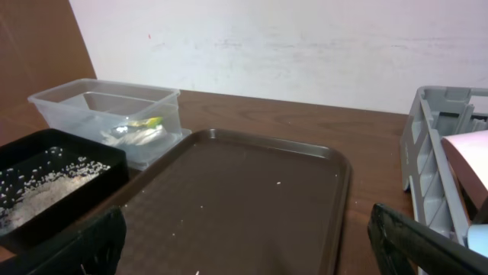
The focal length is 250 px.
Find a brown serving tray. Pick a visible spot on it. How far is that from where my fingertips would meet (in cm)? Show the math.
Where the fingertips would meet: pixel (241, 227), depth ≈ 9.5 cm
Brown serving tray: pixel (232, 208), depth ≈ 33.0 cm
Ahead = object depth - fingertip depth = 33.0 - 9.5 = 23.5 cm
Right of the fingertips ≈ -1.1 cm
Down from the fingertips ≈ 6.2 cm
Distance = √(ahead² + right² + down²) = √(23.5² + (-1.1)² + 6.2²) = 24.3 cm
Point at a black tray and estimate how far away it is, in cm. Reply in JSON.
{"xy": [23, 156], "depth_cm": 48.1}
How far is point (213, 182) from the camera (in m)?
0.381
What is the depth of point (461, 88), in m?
0.377
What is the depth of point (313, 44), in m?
0.551
